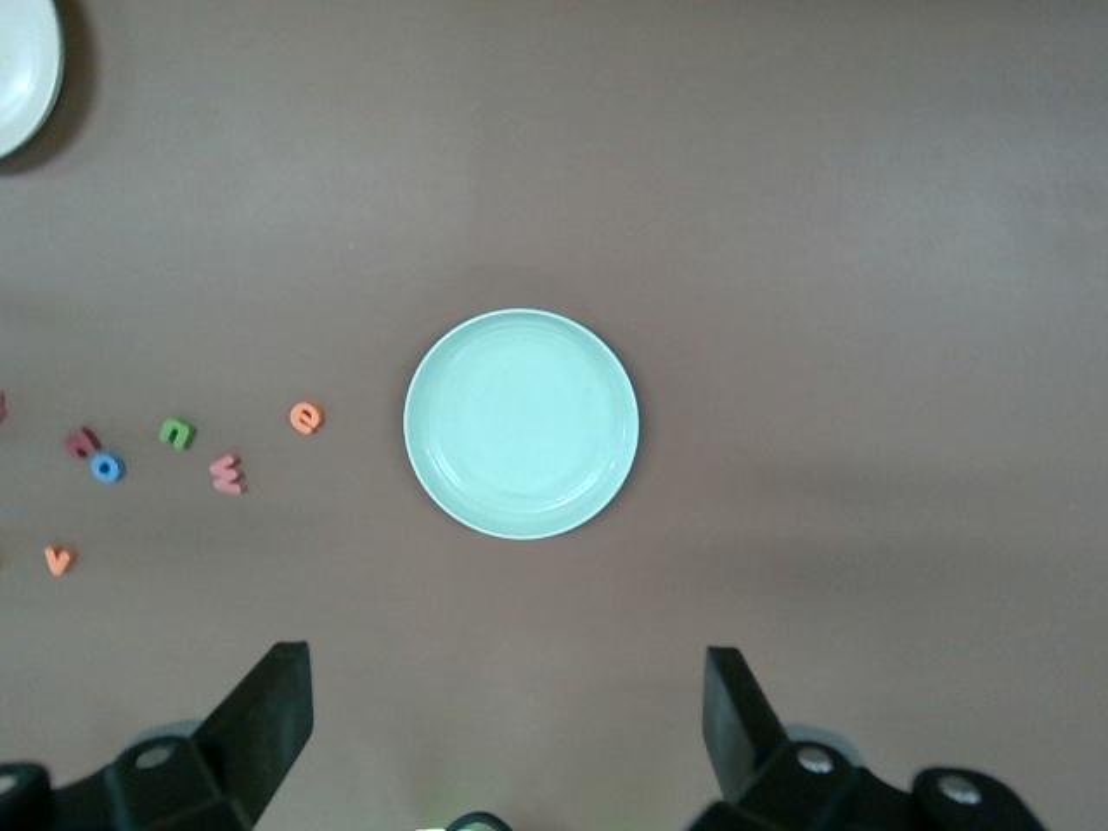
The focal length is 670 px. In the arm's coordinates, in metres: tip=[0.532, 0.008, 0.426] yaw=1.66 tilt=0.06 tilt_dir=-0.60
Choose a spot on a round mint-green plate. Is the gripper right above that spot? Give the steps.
Round mint-green plate: pixel (521, 411)
Going straight down, the gripper lands at: (559, 408)
Gap right in the image: about -0.032 m
Gap up in the image: about -0.002 m
Image right, in the arm's axes = (cos(yaw), sin(yaw)) = (cos(1.66), sin(1.66)) = (-0.089, 0.996)
Image up, in the arm's axes = (-sin(yaw), cos(yaw)) = (-0.996, -0.089)
Move = gap right * image right + gap up * image up = -0.032 * (-0.089, 0.996) + (-0.002) * (-0.996, -0.089) = (0.005, -0.032) m
New position = tip + move = (0.532, 0.008) + (0.005, -0.032) = (0.537, -0.024) m
Distance to move = sqrt(0.005^2 + (-0.032)^2) = 0.032 m
Lined up (within 0.02 m)? 0.032 >= 0.02, so no
